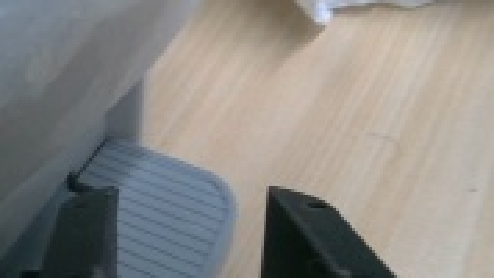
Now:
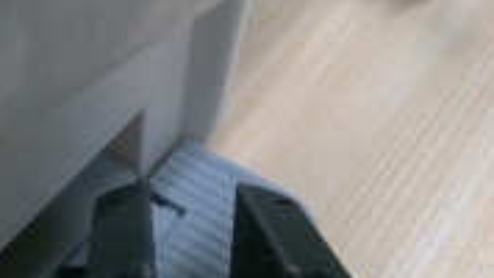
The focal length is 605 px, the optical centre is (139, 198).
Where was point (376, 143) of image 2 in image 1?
[271, 169]
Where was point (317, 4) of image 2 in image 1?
[218, 53]
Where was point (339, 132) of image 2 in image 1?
[241, 163]
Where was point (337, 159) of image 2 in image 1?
[240, 187]
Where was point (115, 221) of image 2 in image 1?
on the gripper
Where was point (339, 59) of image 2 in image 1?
[238, 101]
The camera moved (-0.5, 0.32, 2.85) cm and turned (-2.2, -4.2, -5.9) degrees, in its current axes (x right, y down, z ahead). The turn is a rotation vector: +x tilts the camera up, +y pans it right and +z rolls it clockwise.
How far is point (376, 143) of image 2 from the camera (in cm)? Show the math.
In image 1: (271, 169)
Lens distortion: small
Corrected for the turn = (271, 169) rotated by (2.2, 4.2, 5.9) degrees = (322, 161)
Disparity in x = 322 - 376 = -54 px
Pixels from centre = 322 - 139 = 183 px
Depth = (focal length * move right - pixels from centre * move ahead) / disparity = (605 * (-0.5) - 183 * 2.85) / (-54) = (-302.5 - 521.55) / (-54) = -824.05 / (-54) = 15.3 cm
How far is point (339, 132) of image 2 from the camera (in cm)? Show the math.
In image 1: (241, 163)
Lens distortion: small
Corrected for the turn = (241, 163) rotated by (2.2, 4.2, 5.9) degrees = (292, 152)
Disparity in x = 292 - 339 = -47 px
Pixels from centre = 292 - 139 = 153 px
Depth = (focal length * move right - pixels from centre * move ahead) / disparity = (605 * (-0.5) - 153 * 2.85) / (-47) = (-302.5 - 436.05) / (-47) = -738.55 / (-47) = 15.7 cm
